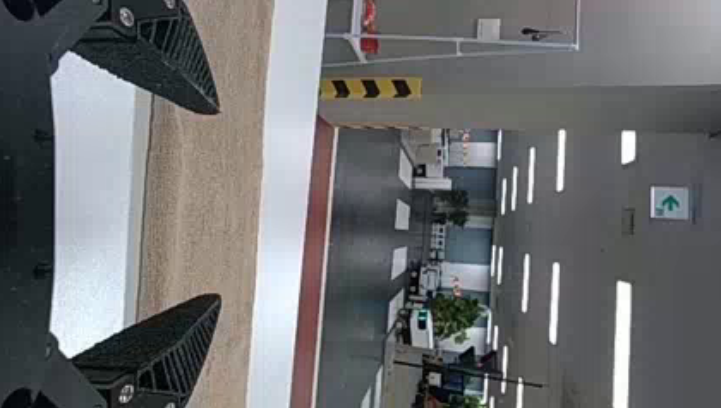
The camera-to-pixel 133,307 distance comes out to 28 centimetres.
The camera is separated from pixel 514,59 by 203 centimetres.
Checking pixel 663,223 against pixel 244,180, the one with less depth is pixel 244,180.
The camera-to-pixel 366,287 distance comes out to 475 centimetres.
